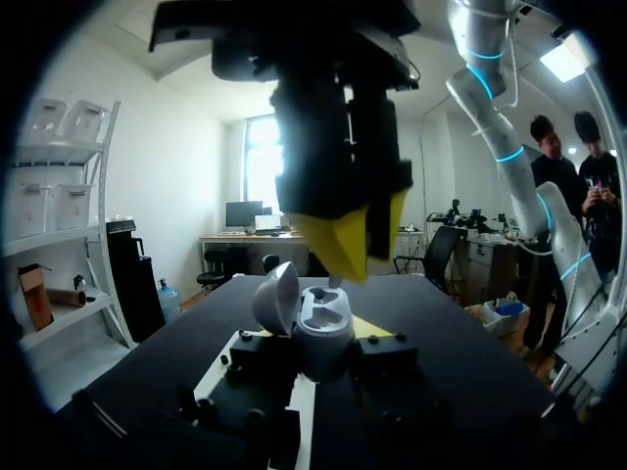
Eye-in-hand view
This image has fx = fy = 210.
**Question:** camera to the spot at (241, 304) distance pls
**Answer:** About 0.49 meters from the camera.

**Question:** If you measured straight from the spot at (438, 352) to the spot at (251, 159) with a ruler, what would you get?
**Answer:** Best guess: 3.34 meters.

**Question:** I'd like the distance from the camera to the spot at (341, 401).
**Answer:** It's 0.19 meters away.

